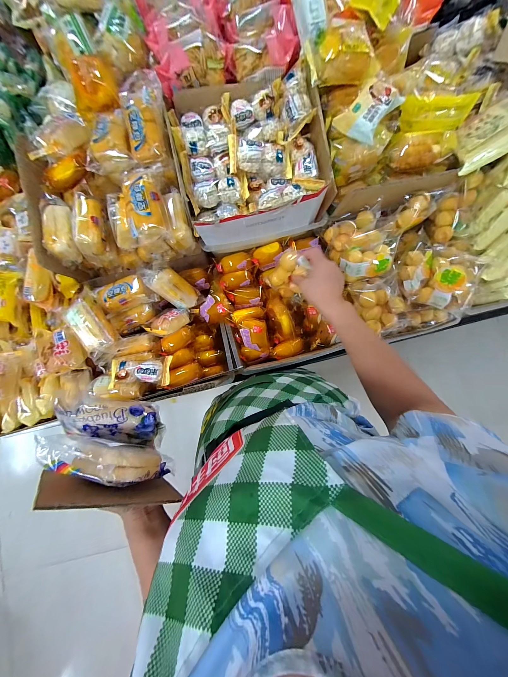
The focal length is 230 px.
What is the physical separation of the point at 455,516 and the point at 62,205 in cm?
69.7

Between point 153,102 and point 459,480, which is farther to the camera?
point 153,102

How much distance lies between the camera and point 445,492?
147mm

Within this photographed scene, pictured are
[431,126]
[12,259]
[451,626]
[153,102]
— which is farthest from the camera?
[12,259]

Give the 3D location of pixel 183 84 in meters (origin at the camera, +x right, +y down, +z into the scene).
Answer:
(-0.139, -0.501, 0.452)

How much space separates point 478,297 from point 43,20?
1186mm

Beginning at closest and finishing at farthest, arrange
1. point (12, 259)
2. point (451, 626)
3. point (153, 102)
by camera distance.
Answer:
point (451, 626) → point (153, 102) → point (12, 259)

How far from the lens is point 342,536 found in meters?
0.157

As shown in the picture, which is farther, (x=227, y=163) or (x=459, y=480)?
(x=227, y=163)

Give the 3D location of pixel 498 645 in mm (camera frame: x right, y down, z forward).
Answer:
(106, 134, 100)

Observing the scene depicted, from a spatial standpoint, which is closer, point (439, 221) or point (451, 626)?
point (451, 626)

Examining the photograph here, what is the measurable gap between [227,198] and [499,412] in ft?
5.769

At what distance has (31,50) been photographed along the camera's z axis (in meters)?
0.619

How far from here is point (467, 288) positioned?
49.1 cm

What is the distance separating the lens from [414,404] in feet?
1.059

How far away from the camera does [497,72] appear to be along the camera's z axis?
470mm

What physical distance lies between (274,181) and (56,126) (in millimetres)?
398

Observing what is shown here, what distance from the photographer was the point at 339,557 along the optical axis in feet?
0.498

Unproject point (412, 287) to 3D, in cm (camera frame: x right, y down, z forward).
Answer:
(34.5, -11.2, 49.9)

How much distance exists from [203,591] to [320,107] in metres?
0.694

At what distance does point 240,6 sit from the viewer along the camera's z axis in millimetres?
459

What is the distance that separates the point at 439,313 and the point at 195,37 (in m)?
0.756

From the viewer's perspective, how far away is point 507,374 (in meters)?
1.290
